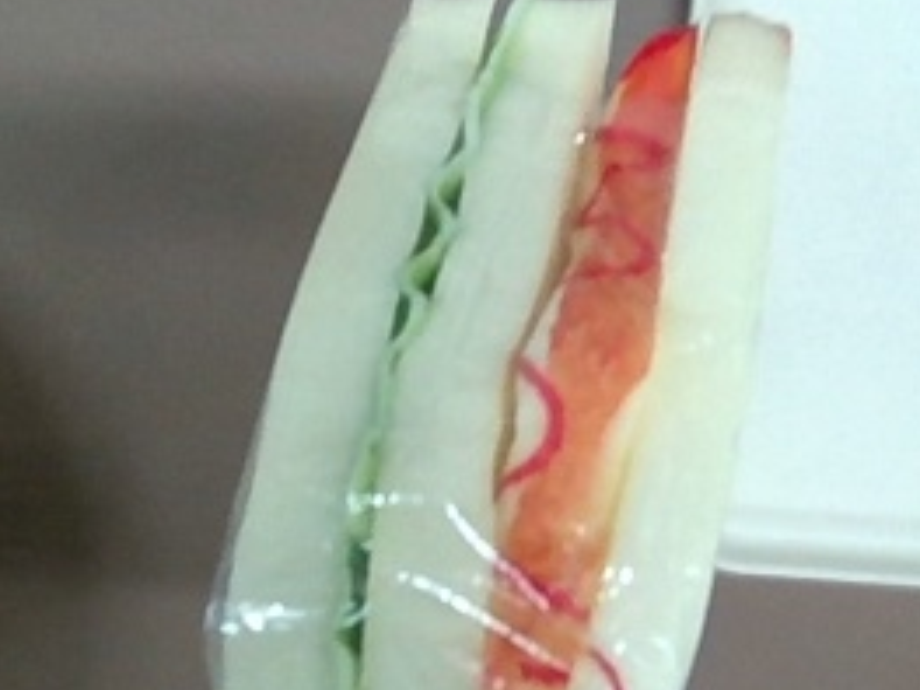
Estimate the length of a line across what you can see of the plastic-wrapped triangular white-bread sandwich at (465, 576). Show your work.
Physical size ≈ 4.4 cm
Edges: (235, 519), (697, 634)
Apparent size = sqrt((697 - 235)^2 + (634 - 519)^2) = 476 px
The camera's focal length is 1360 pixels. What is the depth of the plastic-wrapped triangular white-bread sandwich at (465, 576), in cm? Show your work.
Depth = focal length * physical size / apparent size = 1360 * 4.4 / 476 = 12.6 cm
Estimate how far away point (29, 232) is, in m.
0.41
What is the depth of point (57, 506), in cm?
43.8
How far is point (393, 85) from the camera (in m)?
0.16
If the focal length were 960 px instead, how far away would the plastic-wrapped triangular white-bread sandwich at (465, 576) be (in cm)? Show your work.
Depth = focal length * physical size / apparent size = 960 * 4.4 / 476 = 8.9 cm
